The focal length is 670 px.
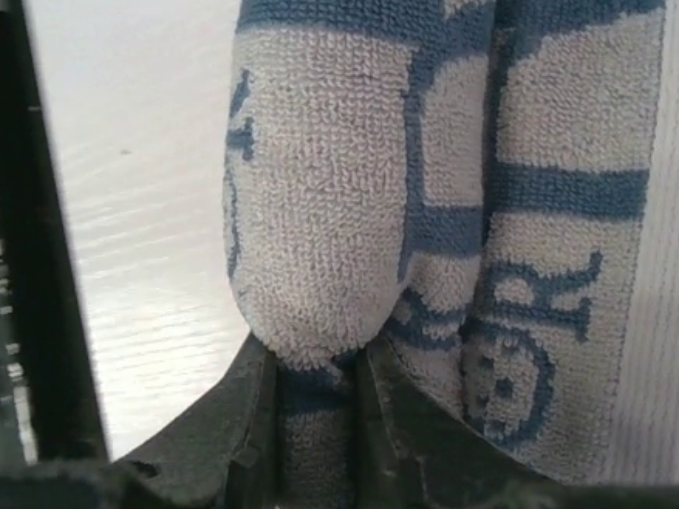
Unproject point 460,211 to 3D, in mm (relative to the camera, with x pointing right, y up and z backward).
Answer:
(22, 8, -122)

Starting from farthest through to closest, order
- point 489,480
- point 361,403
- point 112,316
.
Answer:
point 112,316 > point 361,403 > point 489,480

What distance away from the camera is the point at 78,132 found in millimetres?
213

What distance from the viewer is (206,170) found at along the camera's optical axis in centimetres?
19.1

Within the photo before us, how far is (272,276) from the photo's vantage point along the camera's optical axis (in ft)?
0.38

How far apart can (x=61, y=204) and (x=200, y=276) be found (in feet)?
0.20

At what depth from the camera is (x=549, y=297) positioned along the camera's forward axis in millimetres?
123

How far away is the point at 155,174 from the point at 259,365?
10.5 cm

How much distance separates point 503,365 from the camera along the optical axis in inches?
5.06

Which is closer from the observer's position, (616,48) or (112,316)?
(616,48)

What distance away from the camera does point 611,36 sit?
0.381 feet

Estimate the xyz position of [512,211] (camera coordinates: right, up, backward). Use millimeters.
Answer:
(33, 8, -127)

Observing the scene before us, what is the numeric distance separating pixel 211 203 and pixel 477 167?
9.2cm

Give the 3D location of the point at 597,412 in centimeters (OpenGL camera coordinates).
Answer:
(4.6, -2.8, -12.0)

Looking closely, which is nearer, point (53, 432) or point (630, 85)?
point (630, 85)

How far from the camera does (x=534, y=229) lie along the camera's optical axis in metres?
0.12

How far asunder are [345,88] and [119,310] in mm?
129

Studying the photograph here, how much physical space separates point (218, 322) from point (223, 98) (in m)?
0.06

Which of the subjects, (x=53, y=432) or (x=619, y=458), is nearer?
(x=619, y=458)

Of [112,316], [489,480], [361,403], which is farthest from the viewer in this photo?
[112,316]

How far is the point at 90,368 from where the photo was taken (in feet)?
0.73

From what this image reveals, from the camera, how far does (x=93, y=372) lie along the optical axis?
0.721 feet

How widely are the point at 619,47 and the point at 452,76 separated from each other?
0.03m
